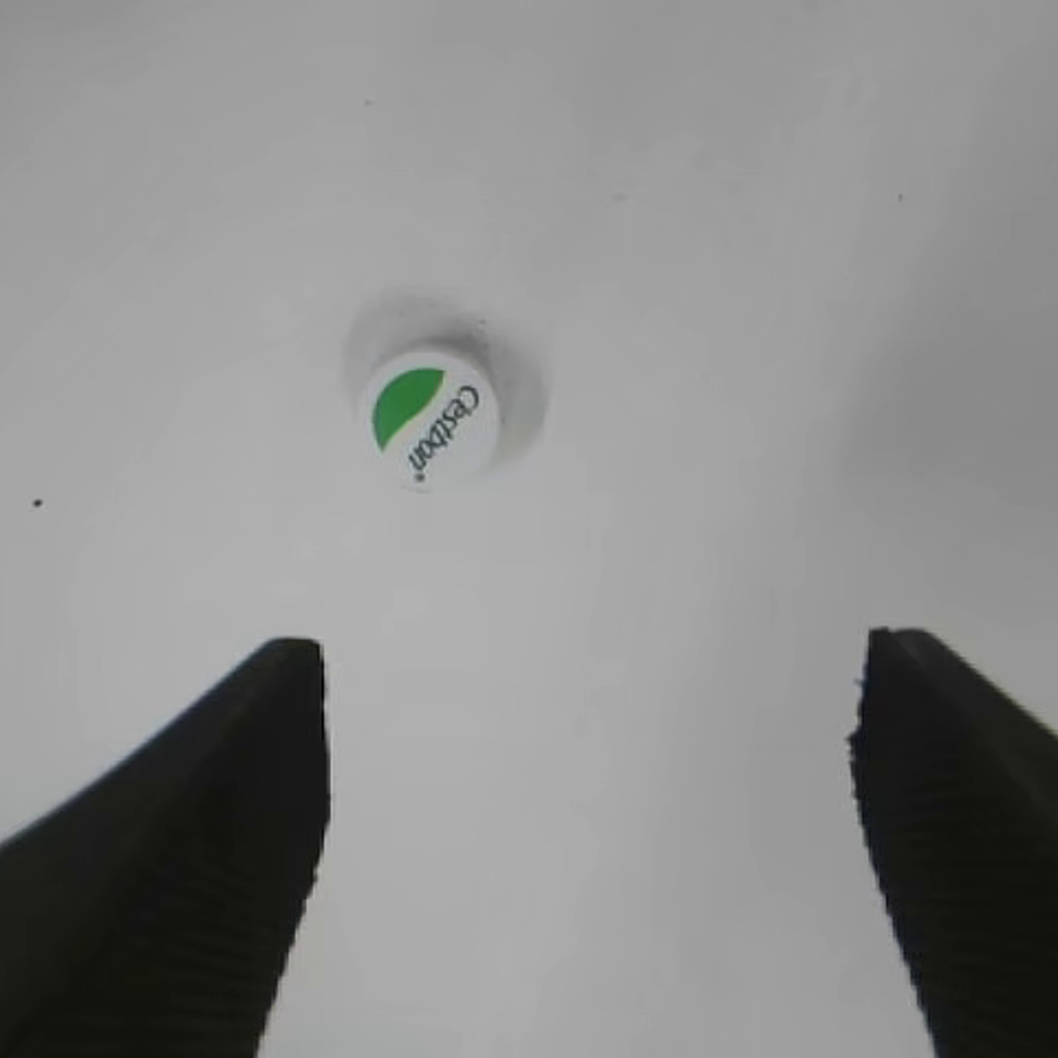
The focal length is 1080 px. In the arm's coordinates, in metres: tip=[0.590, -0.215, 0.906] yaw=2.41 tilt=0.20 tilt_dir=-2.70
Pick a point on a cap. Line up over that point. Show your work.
Cap: at (433, 422)
Where the gripper would land: (546, 467)
Offset right in the image: about -0.024 m
Offset up in the image: about 0.013 m
Image right, in the arm's axes = (cos(yaw), sin(yaw)) = (cos(2.41), sin(2.41)) = (-0.744, 0.668)
Image up, in the arm's axes = (-sin(yaw), cos(yaw)) = (-0.668, -0.744)
Move = offset right * image right + offset up * image up = -0.024 * (-0.744, 0.668) + 0.013 * (-0.668, -0.744) = (0.009, -0.026) m
New position = tip + move = (0.590, -0.215) + (0.009, -0.026) = (0.599, -0.241) m
Length of the move = sqrt(0.009^2 + (-0.026)^2) = 0.028 m
Lined up to begin with (within 0.02 m)? 0.028 >= 0.02, so no
